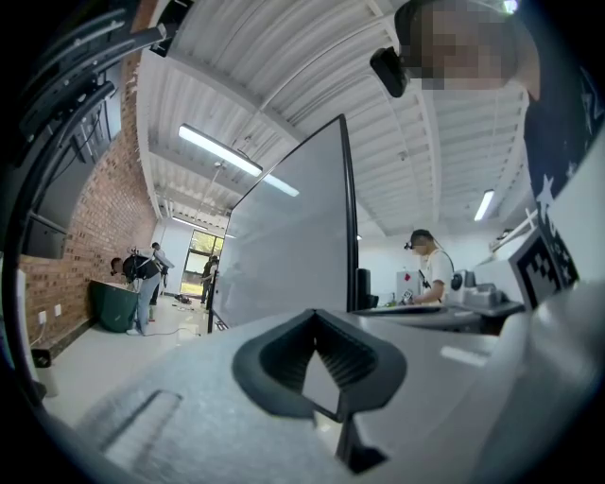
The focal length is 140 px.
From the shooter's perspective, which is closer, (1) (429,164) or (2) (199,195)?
(1) (429,164)

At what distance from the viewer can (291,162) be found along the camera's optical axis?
59.2cm

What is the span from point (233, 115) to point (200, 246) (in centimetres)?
379.9

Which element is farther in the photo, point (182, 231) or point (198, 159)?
point (182, 231)

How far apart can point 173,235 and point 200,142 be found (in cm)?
357.4

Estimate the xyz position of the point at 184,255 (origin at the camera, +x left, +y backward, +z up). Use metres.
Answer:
(3.521, -3.443, -0.443)

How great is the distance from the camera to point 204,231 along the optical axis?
12.622 feet

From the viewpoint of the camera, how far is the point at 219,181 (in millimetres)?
2148

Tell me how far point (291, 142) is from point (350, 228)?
5.070ft

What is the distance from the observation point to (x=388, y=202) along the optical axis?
2.54 m

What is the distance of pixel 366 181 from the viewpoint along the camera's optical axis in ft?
6.95

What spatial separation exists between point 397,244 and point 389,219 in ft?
2.73

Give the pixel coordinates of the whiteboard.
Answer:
(293, 236)

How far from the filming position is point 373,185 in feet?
7.12

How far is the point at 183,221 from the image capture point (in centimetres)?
329.0

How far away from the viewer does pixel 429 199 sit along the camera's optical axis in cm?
218.1

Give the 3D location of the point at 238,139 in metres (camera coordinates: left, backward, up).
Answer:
(0.867, -1.535, 1.326)

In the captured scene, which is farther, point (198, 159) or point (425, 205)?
point (425, 205)
